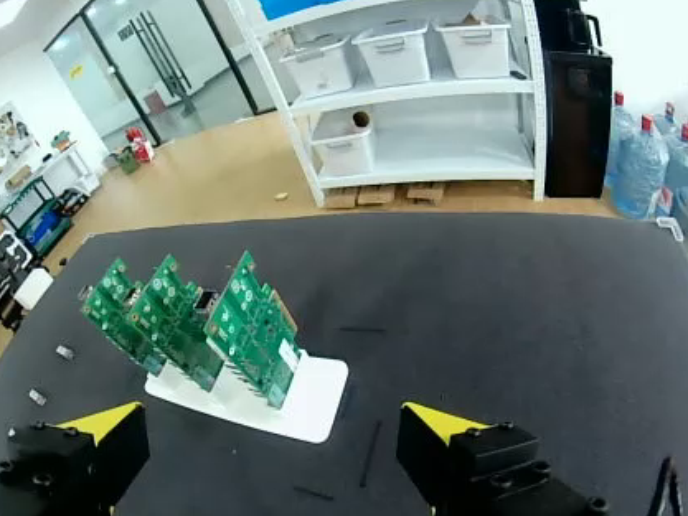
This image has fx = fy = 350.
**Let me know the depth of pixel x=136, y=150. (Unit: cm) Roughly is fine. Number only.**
340

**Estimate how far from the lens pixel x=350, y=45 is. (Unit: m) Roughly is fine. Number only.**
1.34

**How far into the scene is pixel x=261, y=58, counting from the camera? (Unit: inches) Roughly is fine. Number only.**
51

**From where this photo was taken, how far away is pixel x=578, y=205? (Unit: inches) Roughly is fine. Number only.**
54

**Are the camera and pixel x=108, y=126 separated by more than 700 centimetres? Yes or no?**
No

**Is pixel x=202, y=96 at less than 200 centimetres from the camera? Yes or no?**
No

